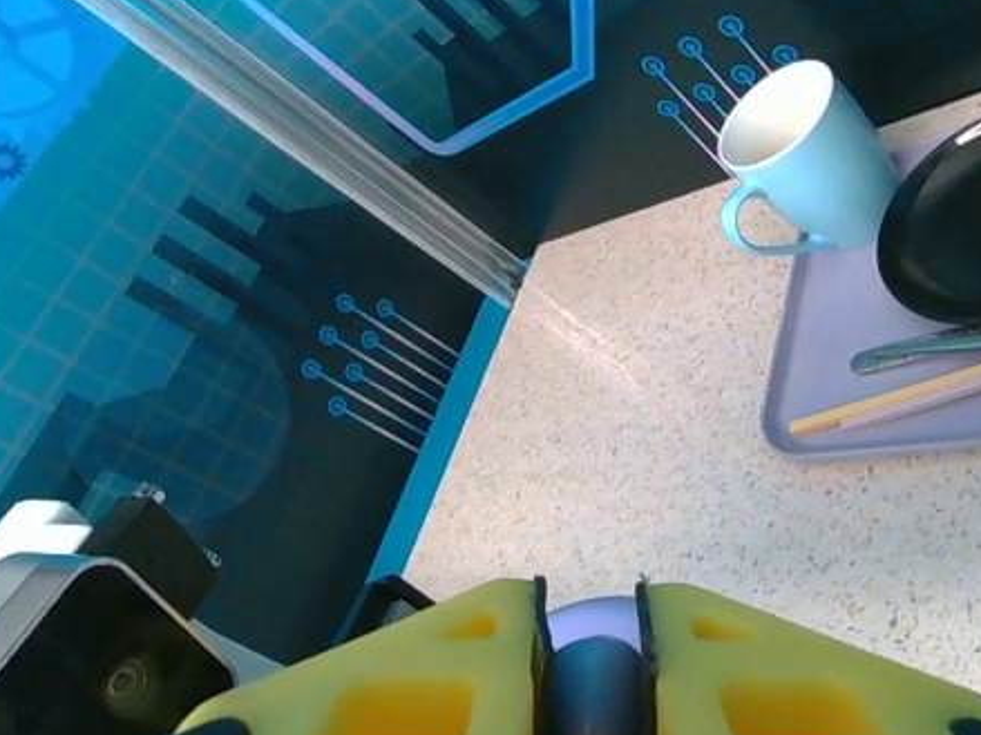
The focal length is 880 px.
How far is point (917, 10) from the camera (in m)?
0.542
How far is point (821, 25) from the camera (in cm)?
57.6
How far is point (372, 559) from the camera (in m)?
0.816
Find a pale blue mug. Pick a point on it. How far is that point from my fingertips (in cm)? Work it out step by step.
Where the fingertips would meet: pixel (594, 628), depth: about 9.3 cm
Pale blue mug: pixel (805, 150), depth: about 50.1 cm
Forward = object depth - fingertip depth = 50.1 - 9.3 = 40.8 cm
Right of the fingertips: about 12.7 cm
Down from the fingertips: about -12.2 cm
Straight-line distance = sqrt(forward^2 + right^2 + down^2) = sqrt(40.8^2 + 12.7^2 + (-12.2)^2) = 44.4 cm
